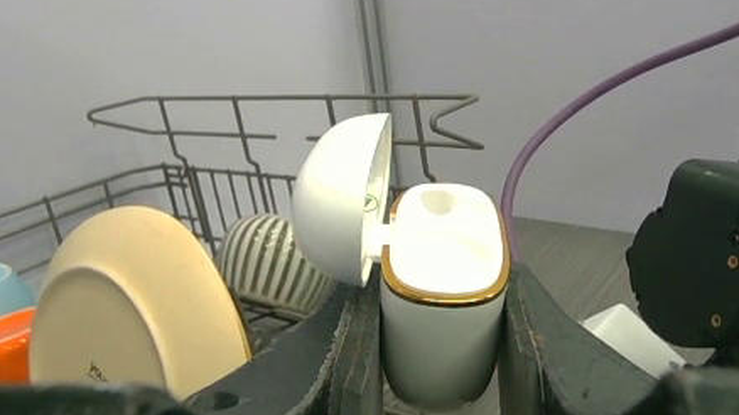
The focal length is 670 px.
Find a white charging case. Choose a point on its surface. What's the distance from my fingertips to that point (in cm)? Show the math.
Where the fingertips would meet: at (443, 275), depth ≈ 14.9 cm
White charging case: at (441, 248), depth ≈ 12.0 cm
Ahead = object depth - fingertip depth = 12.0 - 14.9 = -2.9 cm
Right of the fingertips ≈ 0.0 cm
Down from the fingertips ≈ -0.8 cm
Straight-line distance = sqrt(ahead^2 + right^2 + down^2) = sqrt((-2.9)^2 + 0.0^2 + (-0.8)^2) = 3.0 cm
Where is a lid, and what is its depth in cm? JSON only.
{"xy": [343, 183], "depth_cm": 10.8}
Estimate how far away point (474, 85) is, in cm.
91.7
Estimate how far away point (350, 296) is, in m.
0.116
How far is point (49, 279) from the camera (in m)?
0.382
